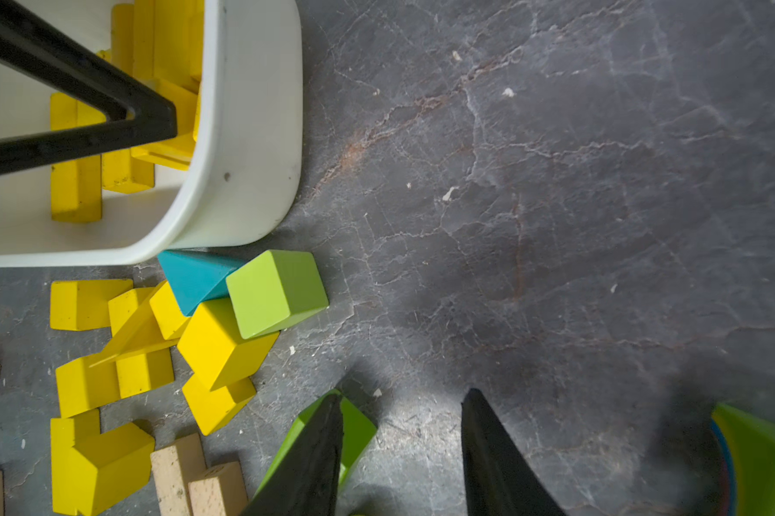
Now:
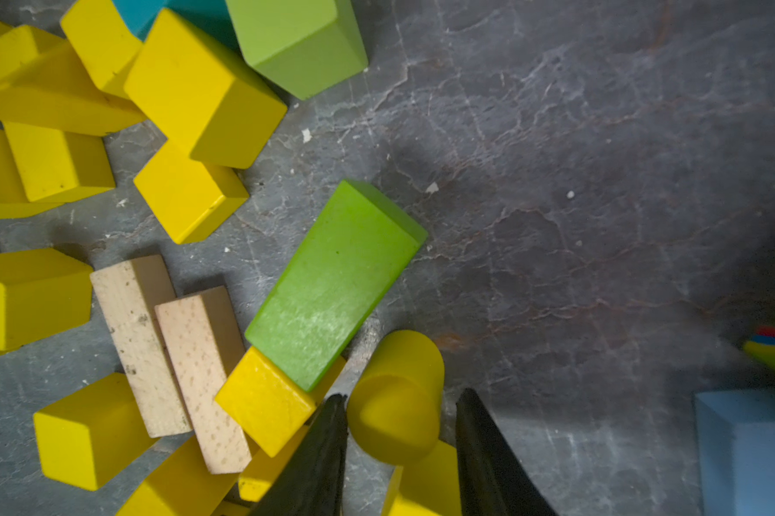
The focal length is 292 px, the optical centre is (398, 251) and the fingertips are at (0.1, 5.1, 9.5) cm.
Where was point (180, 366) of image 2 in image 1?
out of view
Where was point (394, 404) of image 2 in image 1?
out of view
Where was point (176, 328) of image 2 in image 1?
[201, 503]
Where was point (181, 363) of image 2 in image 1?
out of view
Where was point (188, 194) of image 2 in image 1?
[212, 406]
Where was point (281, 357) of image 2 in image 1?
out of view
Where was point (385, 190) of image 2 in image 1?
[345, 392]
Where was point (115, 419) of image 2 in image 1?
out of view
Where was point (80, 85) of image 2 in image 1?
[155, 336]
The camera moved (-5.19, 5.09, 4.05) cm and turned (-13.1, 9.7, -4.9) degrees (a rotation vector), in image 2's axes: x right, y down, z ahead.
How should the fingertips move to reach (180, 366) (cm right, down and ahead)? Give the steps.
Same point in image 1: out of view, so can't triangulate
Estimated depth ≈ 12.5 cm
Right of the camera ≈ -9.3 cm
Down from the camera ≈ 4.6 cm
From the fingertips = (right, down, depth) - fingertips = (-9.3, 4.6, 12.5) - (0.1, 5.1, 9.5) = (-9.4, -0.5, 3.0) cm
If I closed now, would that point be between the fingertips? no
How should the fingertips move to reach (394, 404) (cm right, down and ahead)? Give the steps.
Same point in image 1: out of view, so can't triangulate
Estimated depth ≈ 8.4 cm
Right of the camera ≈ -0.1 cm
Down from the camera ≈ 4.1 cm
From the fingertips = (right, down, depth) - fingertips = (-0.1, 4.1, 8.4) - (0.1, 5.1, 9.5) = (-0.2, -1.0, -1.1) cm
If I closed now, would that point be between the fingertips? maybe
